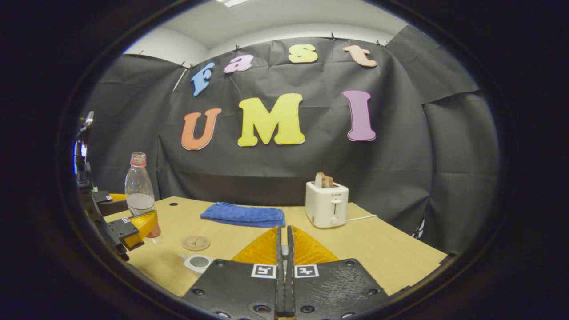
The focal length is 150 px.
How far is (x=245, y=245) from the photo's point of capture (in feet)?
1.126

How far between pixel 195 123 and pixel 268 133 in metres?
0.532

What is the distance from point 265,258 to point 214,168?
2.457ft

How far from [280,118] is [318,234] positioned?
2.022ft

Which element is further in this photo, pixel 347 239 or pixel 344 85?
pixel 344 85

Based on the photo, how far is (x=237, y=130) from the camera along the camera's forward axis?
73.1cm

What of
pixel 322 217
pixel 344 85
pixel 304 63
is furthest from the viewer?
pixel 304 63

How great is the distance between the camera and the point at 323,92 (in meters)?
0.656

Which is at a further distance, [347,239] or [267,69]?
[267,69]

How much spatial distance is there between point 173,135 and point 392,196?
1437 millimetres

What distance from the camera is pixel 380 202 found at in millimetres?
596

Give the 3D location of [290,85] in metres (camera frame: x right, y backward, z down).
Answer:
(0.027, -0.699, -0.506)

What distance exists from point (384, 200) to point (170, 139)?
4.638ft

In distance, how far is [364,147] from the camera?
1.998 ft

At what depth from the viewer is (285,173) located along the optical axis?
68.2 cm

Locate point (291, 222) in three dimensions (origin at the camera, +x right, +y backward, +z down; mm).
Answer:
(20, -519, 268)

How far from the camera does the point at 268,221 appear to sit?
0.502 metres

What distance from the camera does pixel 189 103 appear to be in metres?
0.804

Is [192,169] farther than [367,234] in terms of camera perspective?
Yes

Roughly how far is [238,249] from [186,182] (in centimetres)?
68.0

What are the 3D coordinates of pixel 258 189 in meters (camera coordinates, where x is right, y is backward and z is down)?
(-0.141, -0.703, 0.152)

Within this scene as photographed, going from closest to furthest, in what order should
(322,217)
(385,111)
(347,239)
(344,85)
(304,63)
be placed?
(347,239) < (322,217) < (385,111) < (344,85) < (304,63)

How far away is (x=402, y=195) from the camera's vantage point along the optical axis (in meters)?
0.547
